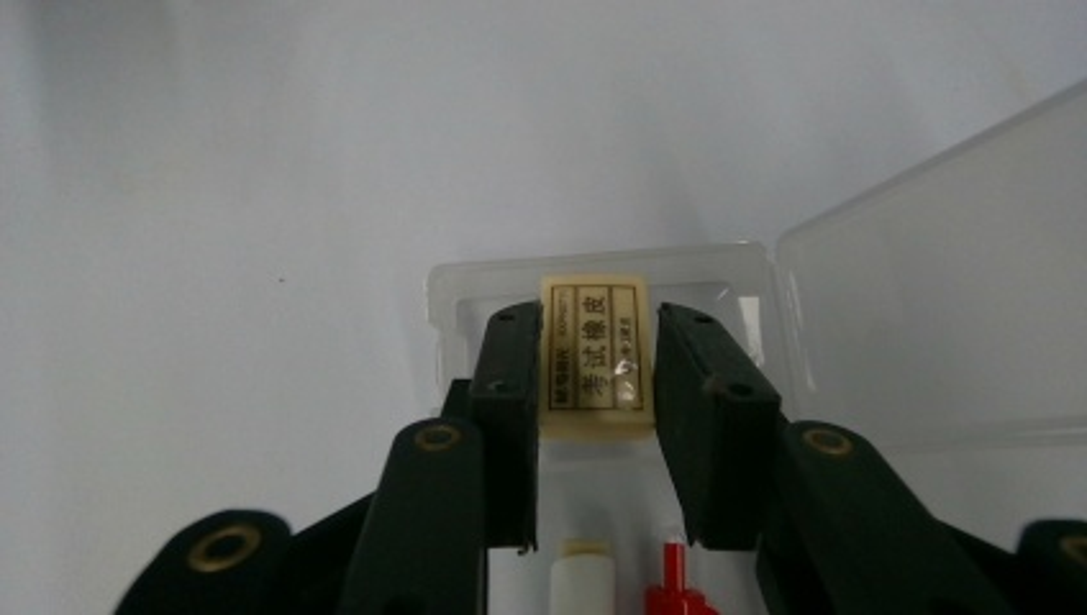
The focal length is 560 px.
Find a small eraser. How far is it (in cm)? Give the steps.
Location: (593, 339)
Endpoints: (596, 275), (596, 439)
Span in the image = 439 − 275 = 164 px
Actual span ≈ 2.8 cm
Depth = focal length × actual span ÷ span in the image = 560 × 2.8 ÷ 164 = 9.6 cm
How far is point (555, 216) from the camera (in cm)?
14.2
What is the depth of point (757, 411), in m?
0.068
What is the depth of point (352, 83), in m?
0.156
